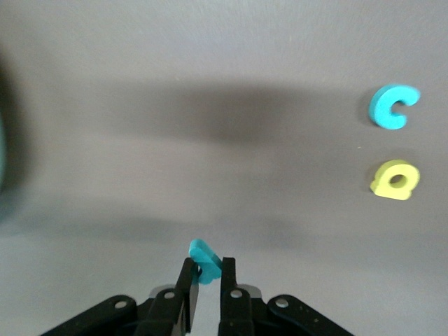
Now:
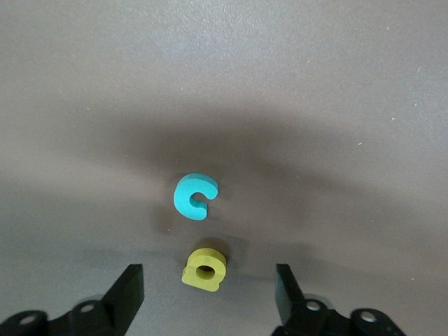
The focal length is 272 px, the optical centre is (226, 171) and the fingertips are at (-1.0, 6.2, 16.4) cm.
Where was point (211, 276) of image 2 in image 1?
[403, 184]
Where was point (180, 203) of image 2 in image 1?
[380, 114]
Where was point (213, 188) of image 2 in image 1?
[414, 94]
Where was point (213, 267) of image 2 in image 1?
[405, 175]
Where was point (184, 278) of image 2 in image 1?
[377, 191]
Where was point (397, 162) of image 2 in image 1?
out of view
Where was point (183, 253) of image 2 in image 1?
[373, 167]
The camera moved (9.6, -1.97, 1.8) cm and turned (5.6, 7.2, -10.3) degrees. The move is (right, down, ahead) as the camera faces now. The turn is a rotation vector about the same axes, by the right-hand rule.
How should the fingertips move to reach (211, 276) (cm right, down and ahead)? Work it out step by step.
Match in image 1: (403, 184)
Lens distortion: small
Without the rotation = (403, 184) rotated by (-5.6, -7.2, 10.3) degrees = (353, 236)
Disparity in x = 353 - 211 = 142 px
Pixels from centre = 353 - 226 = 127 px
Depth = (focal length * move right - pixels from centre * move ahead) / disparity = (272 * 9.6 - 127 * 1.8) / 142 = (2611.2 - 228.6) / 142 = 2382.6 / 142 = 16.8 cm
Right of the camera = (x - centre x) * depth / focal length = (211 - 226) * 16.8 / 272 = -0.9 cm
Down from the camera = (y - centre y) * depth / focal length = (276 - 171) * 16.8 / 272 = 6.5 cm
Offset = (right, down, depth) - fingertips = (-0.9, 6.5, 16.8) - (-1.0, 6.2, 16.4) = (0.1, 0.3, 0.4) cm
Between the fingers? yes
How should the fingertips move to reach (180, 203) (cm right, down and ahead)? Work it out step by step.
Match in image 1: (380, 114)
Lens distortion: small
Without the rotation = (380, 114) rotated by (-5.6, -7.2, 10.3) degrees = (341, 167)
Disparity in x = 341 - 180 = 161 px
Pixels from centre = 341 - 226 = 115 px
Depth = (focal length * move right - pixels from centre * move ahead) / disparity = (272 * 9.6 - 115 * 1.8) / 161 = (2611.2 - 207) / 161 = 2404.2 / 161 = 14.9 cm
Right of the camera = (x - centre x) * depth / focal length = (180 - 226) * 14.9 / 272 = -2.5 cm
Down from the camera = (y - centre y) * depth / focal length = (203 - 171) * 14.9 / 272 = 1.8 cm
Offset = (right, down, depth) - fingertips = (-2.5, 1.8, 14.9) - (-1.0, 6.2, 16.4) = (-1.5, -4.4, -1.5) cm
Between the fingers? no
